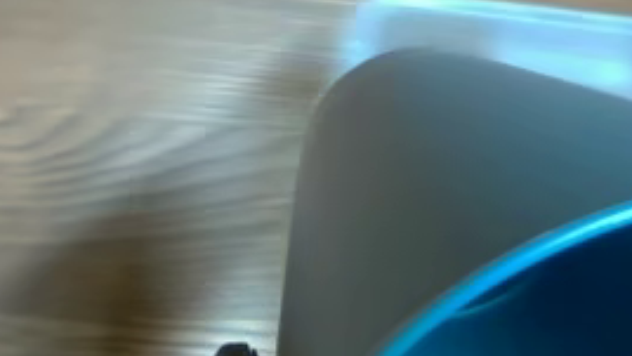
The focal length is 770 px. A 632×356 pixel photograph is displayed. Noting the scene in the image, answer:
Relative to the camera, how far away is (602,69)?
42.9 centimetres

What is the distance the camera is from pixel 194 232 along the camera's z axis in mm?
477

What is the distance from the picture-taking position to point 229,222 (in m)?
0.482

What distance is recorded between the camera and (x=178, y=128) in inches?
18.93

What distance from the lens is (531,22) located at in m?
0.396

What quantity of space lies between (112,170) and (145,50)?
0.261 ft

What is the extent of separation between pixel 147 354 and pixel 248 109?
162 millimetres

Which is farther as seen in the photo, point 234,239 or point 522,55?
point 234,239

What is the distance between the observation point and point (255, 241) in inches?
19.10

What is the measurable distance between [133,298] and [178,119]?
113 millimetres

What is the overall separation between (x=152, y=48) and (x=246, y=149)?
8.9 cm

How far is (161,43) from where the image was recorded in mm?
484

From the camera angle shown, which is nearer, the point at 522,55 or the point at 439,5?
the point at 439,5

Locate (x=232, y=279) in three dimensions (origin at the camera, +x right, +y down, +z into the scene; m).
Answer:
(-0.052, 0.062, 0.479)

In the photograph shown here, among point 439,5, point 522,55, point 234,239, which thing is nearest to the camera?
point 439,5

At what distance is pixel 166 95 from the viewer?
0.481 metres

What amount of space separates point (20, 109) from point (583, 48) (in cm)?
33.0

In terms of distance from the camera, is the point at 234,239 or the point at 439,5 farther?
the point at 234,239

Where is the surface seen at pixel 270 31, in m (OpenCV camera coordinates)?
(-0.031, -0.097, 0.501)

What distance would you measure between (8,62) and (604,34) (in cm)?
34.8

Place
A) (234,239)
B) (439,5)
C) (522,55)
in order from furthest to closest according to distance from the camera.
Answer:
1. (234,239)
2. (522,55)
3. (439,5)

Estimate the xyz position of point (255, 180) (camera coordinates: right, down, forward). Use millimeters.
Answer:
(-39, 1, 489)

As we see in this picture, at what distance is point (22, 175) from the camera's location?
457 millimetres
